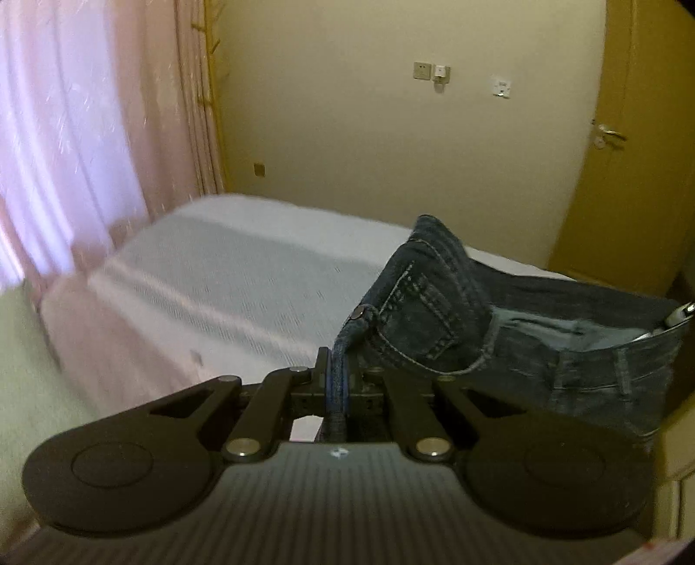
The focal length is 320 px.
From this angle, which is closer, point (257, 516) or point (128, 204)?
point (257, 516)

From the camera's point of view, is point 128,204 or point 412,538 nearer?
point 412,538

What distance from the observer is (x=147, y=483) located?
0.04 meters

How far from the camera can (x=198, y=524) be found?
39 mm

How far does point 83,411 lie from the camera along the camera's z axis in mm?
332

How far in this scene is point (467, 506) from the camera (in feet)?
0.15

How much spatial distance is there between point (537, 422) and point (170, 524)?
0.08m

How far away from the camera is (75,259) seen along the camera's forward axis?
100.0 cm

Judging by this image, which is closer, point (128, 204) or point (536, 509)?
point (536, 509)

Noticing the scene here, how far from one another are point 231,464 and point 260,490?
11mm

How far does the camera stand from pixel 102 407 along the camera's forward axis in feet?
1.15

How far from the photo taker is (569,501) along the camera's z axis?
3.9 centimetres

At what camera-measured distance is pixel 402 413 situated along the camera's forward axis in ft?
0.26

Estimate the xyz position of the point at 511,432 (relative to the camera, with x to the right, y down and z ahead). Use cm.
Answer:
(3.8, 3.3, 6.3)

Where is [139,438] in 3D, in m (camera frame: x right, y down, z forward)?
(-0.047, 0.034, 0.057)

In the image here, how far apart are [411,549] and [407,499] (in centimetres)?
1.2
